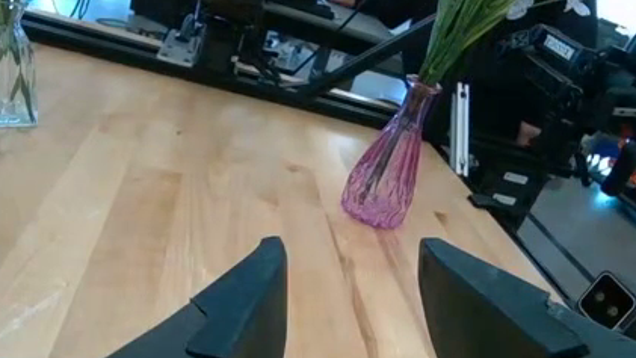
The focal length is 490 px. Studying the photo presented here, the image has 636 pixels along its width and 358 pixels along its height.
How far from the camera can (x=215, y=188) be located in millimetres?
464

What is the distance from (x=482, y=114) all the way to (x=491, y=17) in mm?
506

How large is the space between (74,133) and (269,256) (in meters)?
0.44

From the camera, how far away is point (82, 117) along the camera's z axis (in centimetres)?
50.4

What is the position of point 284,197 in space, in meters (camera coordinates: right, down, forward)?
(-0.034, 0.018, 0.492)

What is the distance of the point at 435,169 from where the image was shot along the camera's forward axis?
27.63 inches

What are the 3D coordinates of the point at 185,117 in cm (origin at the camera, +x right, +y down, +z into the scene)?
(-16.1, -7.5, 58.9)

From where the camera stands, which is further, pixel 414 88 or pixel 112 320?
pixel 414 88

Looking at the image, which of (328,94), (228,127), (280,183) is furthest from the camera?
(328,94)

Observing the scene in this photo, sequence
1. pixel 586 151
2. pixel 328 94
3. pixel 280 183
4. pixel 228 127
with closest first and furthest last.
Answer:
pixel 280 183
pixel 228 127
pixel 328 94
pixel 586 151

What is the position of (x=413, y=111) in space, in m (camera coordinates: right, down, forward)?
(0.090, -0.065, 0.468)

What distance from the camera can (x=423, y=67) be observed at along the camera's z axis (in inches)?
17.99

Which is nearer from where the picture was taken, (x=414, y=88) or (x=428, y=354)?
(x=428, y=354)

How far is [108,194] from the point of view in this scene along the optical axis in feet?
1.30

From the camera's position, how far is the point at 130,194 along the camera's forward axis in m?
0.41

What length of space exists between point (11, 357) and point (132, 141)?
0.28 metres

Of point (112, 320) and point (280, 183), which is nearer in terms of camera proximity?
point (112, 320)

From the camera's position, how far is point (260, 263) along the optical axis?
0.295 ft

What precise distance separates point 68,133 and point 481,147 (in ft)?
2.05

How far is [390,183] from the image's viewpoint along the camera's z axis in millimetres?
486

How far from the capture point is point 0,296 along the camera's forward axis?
0.27 m

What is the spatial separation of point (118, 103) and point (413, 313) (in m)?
0.40

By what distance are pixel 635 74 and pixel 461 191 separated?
0.45m
